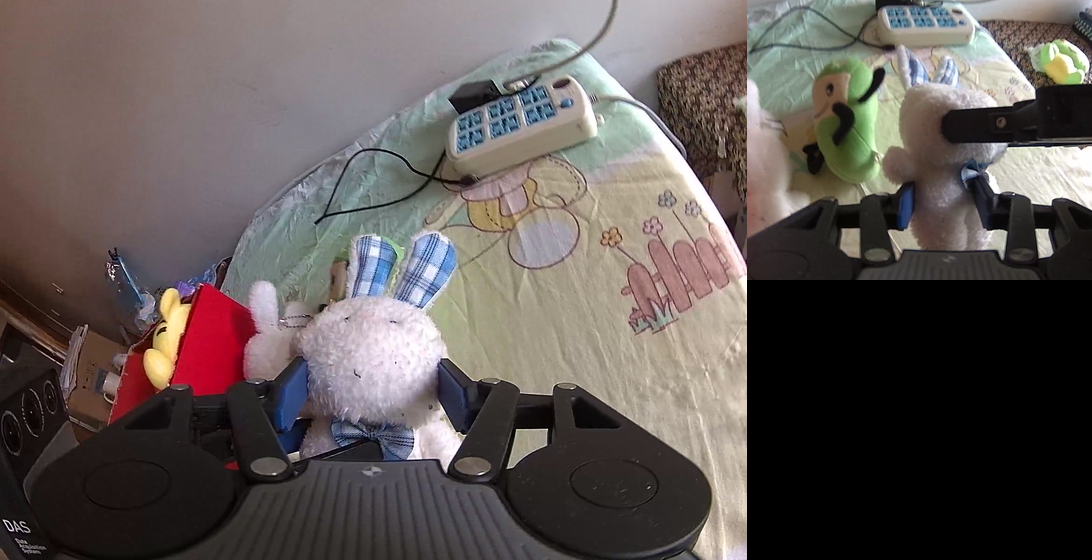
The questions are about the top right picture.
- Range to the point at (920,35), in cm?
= 37.1
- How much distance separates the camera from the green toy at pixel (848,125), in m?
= 0.214
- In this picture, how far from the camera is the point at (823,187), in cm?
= 24.1
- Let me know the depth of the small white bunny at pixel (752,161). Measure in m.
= 0.173
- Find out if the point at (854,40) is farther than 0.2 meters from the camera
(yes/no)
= yes
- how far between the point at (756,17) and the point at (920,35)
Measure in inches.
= 14.8
